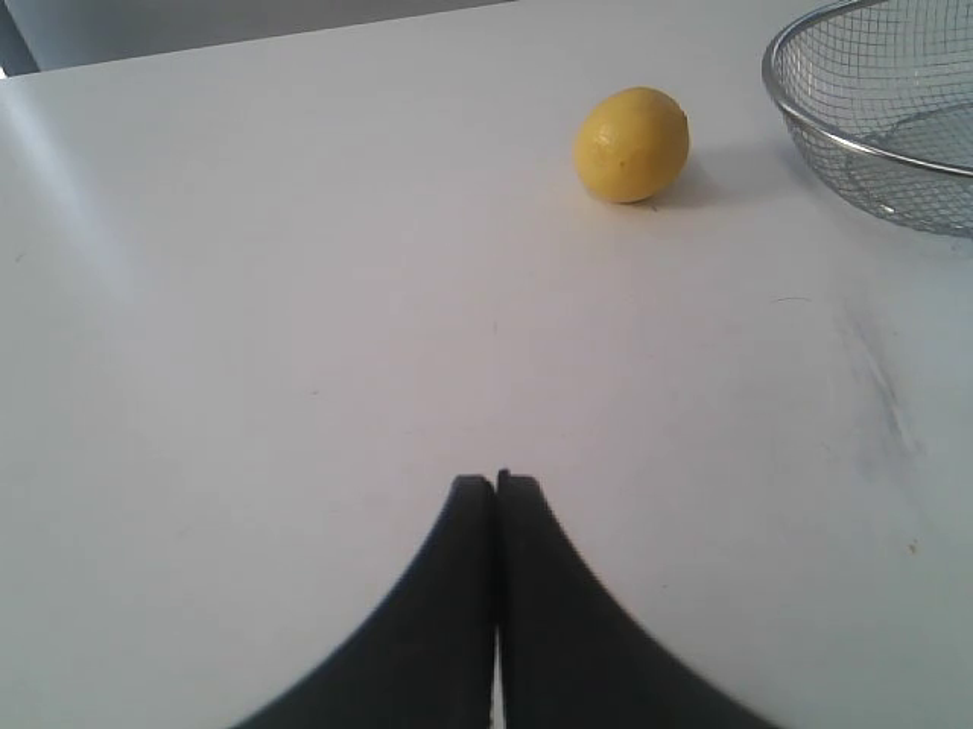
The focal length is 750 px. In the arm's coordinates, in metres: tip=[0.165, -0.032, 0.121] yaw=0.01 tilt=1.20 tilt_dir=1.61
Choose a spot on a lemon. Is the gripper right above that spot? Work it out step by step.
Lemon: pixel (631, 145)
Spot straight below the gripper: below the image
Offset right in the image ≈ 0.067 m
Offset up in the image ≈ 0.272 m
Image right, in the arm's axes = (cos(yaw), sin(yaw)) = (cos(0.01), sin(0.01)) = (1.000, 0.010)
Image up, in the arm's axes = (-sin(yaw), cos(yaw)) = (-0.010, 1.000)
Move = offset right * image right + offset up * image up = 0.067 * (1.000, 0.010) + 0.272 * (-0.010, 1.000) = (0.064, 0.273) m
Target = tip + move = (0.165, -0.032) + (0.064, 0.273) = (0.229, 0.241) m
Length of the move = sqrt(0.064^2 + 0.273^2) = 0.280 m
Lined up (within 0.02 m)? 0.280 >= 0.02, so no
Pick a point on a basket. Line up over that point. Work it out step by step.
Basket: pixel (791, 107)
Spot straight below the gripper: below the image
Offset right in the image ≈ 0.143 m
Offset up in the image ≈ 0.276 m
Image right, in the arm's axes = (cos(yaw), sin(yaw)) = (cos(0.01), sin(0.01)) = (1.000, 0.010)
Image up, in the arm's axes = (-sin(yaw), cos(yaw)) = (-0.010, 1.000)
Move = offset right * image right + offset up * image up = 0.143 * (1.000, 0.010) + 0.276 * (-0.010, 1.000) = (0.140, 0.277) m
Target = tip + move = (0.165, -0.032) + (0.140, 0.277) = (0.305, 0.245) m
Length of the move = sqrt(0.140^2 + 0.277^2) = 0.310 m
Lined up already (within 0.02 m)? 0.310 >= 0.02, so no
